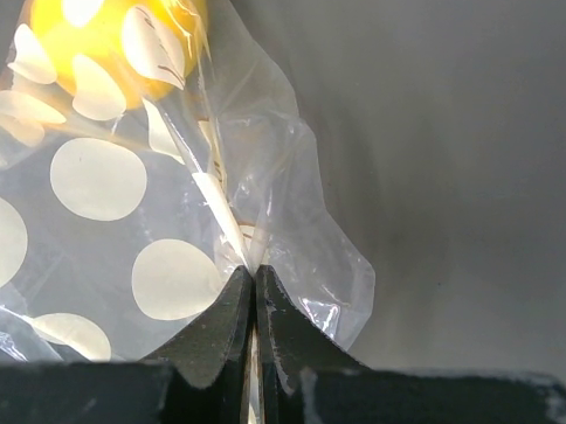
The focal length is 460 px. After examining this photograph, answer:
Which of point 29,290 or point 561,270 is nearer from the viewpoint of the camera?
point 561,270

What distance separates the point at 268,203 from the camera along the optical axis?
0.17 metres

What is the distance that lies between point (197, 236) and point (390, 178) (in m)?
0.08

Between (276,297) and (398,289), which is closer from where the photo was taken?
(276,297)

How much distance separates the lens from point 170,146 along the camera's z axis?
194 millimetres

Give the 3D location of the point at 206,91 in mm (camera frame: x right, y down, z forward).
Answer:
(-31, -48, 181)

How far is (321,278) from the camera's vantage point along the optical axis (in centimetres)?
17.6

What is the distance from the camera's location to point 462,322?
0.540ft

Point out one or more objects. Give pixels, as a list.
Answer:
- clear white-dotted plastic bag (91,195)

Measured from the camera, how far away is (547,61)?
0.14 meters

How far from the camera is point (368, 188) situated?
0.18m

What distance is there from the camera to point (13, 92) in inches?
7.87

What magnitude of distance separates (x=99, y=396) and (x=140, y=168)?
18.0 cm

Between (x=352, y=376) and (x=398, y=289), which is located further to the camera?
(x=398, y=289)

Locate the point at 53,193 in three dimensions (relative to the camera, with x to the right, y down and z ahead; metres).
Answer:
(-0.102, -0.008, 0.198)

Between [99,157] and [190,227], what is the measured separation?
0.05 m

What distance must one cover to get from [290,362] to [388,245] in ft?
0.36

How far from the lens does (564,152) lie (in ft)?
0.45
